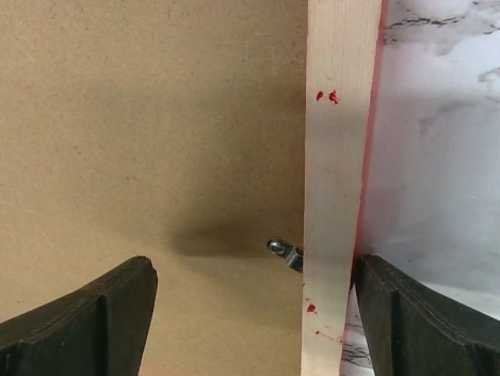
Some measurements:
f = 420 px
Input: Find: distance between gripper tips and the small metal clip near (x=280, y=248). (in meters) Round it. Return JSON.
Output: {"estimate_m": 0.01}
